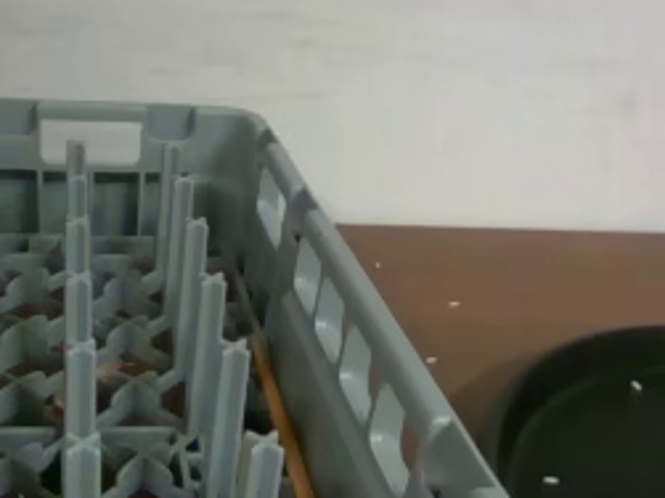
Prompt: Need the farther of point (43,223) and point (517,41) from the camera.
Response: Point (517,41)

Prompt: Which has the larger distance to the camera, point (157,56) or point (263,226)?
Response: Point (157,56)

Prompt: How far back from the lens is point (372,75)? Write numbers in words.
Response: Six hundred thirty millimetres

Prompt: Where along the depth axis is point (366,356), counting from the camera? Write numbers in words.
Response: Three hundred twenty-eight millimetres

Prompt: How far away from the viewer does point (165,144) sit? Write numbers in words.
Response: Five hundred twenty-seven millimetres

Prompt: Please determine how far apart point (372,75) and point (157,56) are. Write numbers in words.
Response: One hundred fifty-one millimetres

